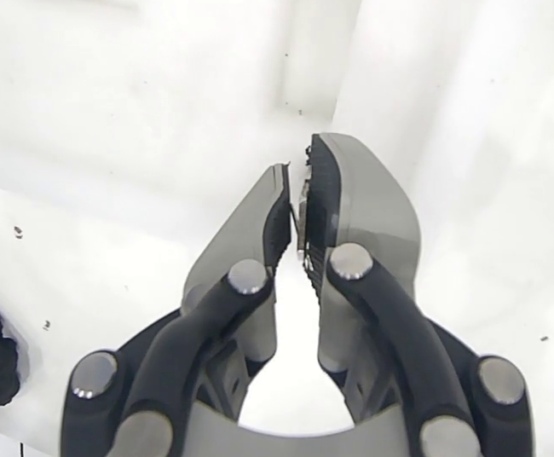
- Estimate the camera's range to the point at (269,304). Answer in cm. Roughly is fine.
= 9
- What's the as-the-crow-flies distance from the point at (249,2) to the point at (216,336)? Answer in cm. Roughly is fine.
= 10
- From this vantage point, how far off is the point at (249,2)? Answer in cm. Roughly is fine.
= 12
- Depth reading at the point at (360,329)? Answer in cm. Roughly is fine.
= 8
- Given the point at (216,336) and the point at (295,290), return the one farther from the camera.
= point at (295,290)
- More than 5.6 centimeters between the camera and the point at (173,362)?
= Yes
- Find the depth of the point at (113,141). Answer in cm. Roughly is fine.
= 17
